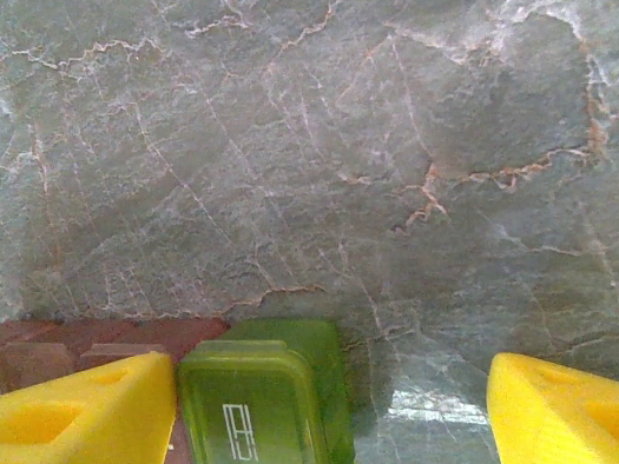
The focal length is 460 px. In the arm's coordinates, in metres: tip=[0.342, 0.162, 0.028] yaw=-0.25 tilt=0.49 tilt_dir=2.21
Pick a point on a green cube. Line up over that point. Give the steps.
Green cube: at (261, 406)
Spot straight below the gripper: (332, 375)
Error right in the image ≈ -0.010 m
Error up in the image ≈ -0.002 m
Image right, in the arm's axes = (cos(yaw), sin(yaw)) = (cos(-0.25), sin(-0.25)) = (0.969, -0.247)
Image up, in the arm's axes = (-sin(yaw), cos(yaw)) = (0.247, 0.969)
Move = error right · image right + error up · image up = -0.010 · (0.969, -0.247) + (-0.002) · (0.247, 0.969) = (-0.010, 0.001) m
Target = tip + move = (0.342, 0.162) + (-0.010, 0.001) = (0.332, 0.163) m
Length of the move = √((-0.010)² + 0.001²) = 0.010 m
Already lined up (within 0.02 m)? 0.010 < 0.02, so yes
